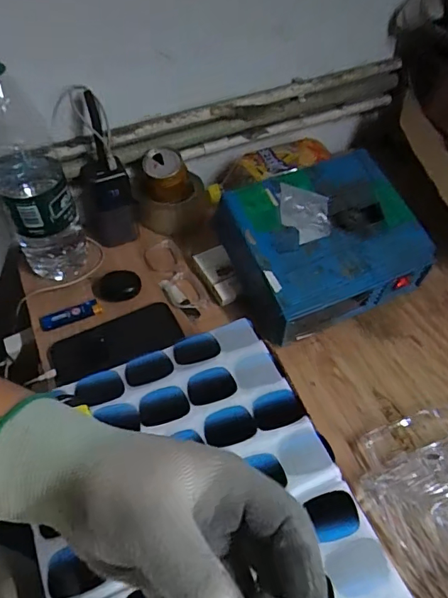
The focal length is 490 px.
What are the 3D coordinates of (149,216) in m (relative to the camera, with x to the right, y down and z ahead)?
(-0.121, -0.132, 0.784)

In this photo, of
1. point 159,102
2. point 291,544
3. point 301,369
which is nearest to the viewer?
point 291,544

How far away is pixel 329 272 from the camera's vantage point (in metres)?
0.602

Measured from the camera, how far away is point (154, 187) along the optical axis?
732 mm

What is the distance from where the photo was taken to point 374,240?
24.57 inches

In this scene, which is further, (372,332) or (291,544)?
(372,332)

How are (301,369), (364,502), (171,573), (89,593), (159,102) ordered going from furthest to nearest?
(159,102), (301,369), (364,502), (89,593), (171,573)

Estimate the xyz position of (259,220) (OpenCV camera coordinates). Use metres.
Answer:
(0.047, -0.103, 0.636)

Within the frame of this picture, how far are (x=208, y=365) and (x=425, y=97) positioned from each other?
2.000 feet

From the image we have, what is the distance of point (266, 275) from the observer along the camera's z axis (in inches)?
23.41

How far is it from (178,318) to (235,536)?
1.496ft

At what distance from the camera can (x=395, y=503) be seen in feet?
1.625

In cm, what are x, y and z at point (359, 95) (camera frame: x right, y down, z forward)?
(23.7, -35.7, 85.3)

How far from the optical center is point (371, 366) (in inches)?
25.12

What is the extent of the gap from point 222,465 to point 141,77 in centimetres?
70.6

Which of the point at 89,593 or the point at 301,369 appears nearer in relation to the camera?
the point at 89,593

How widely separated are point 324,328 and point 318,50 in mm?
538

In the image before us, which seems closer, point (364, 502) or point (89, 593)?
point (89, 593)

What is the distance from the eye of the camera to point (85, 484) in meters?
0.229

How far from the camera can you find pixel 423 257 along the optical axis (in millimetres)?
625

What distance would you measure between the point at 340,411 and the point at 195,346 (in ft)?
0.671

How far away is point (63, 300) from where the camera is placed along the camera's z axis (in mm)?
711

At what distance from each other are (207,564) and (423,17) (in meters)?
0.826
